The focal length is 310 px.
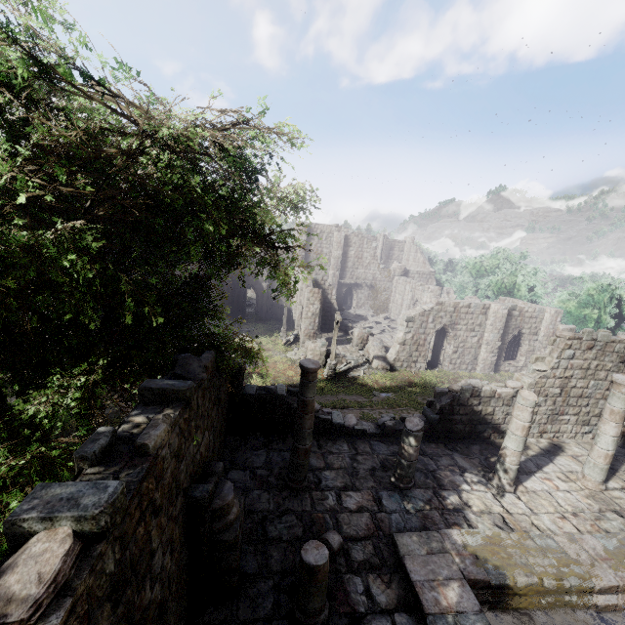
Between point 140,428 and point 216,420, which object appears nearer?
point 140,428

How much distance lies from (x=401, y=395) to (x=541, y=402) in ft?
27.4

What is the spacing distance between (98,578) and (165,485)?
166 centimetres

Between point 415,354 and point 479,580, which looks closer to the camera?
point 479,580

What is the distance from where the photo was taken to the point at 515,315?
1000 inches

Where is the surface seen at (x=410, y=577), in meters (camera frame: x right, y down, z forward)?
(2.18, 5.88, 6.93)

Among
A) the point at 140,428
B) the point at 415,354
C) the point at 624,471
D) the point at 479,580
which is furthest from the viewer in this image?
the point at 415,354

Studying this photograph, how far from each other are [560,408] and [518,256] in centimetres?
4043

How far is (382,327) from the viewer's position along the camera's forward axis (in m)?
36.8

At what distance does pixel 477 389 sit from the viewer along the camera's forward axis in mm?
12383

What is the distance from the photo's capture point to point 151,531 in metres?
3.90

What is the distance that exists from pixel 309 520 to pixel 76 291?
790cm

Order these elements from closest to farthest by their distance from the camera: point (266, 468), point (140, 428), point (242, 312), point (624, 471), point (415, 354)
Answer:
point (140, 428), point (266, 468), point (624, 471), point (415, 354), point (242, 312)

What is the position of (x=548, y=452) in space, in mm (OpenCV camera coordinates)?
(9428, 5602, 12492)

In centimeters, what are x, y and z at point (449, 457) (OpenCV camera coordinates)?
(513, 542, 1168)

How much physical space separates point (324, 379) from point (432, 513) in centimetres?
1328

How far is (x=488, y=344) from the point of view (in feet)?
82.9

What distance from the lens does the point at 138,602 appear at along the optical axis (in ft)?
11.6

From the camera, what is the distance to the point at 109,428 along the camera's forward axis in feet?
13.2

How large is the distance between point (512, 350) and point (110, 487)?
30.2 m

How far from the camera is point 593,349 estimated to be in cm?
1268

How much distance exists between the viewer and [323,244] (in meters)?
41.9

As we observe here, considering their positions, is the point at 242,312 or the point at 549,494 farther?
the point at 242,312
